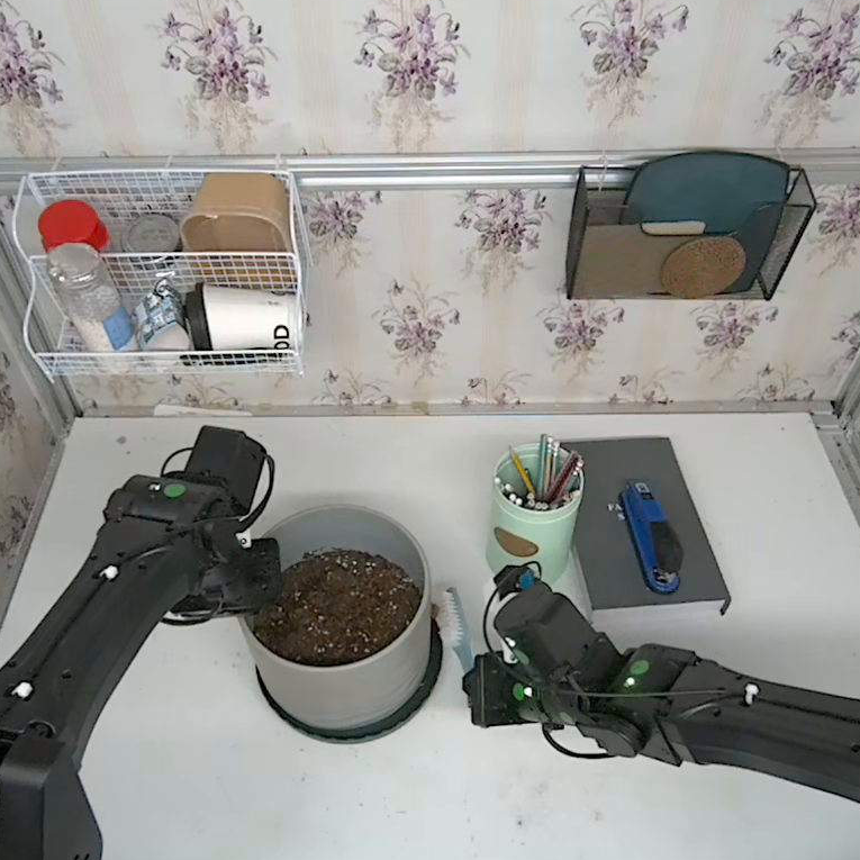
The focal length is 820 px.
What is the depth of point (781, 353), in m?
1.218
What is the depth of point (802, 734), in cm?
51.8
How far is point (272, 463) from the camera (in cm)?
73.0
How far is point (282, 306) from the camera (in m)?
0.950
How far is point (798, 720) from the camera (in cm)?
53.1
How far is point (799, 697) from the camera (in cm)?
54.3
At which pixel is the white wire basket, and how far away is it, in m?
(124, 280), 0.958 m
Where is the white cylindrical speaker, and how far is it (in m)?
(216, 318), 0.942 m
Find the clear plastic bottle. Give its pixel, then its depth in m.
(84, 290), 0.872 m
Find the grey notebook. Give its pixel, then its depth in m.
(643, 543), 1.010 m
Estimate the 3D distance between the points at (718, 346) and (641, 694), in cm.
73.2
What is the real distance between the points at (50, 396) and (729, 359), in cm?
100.6
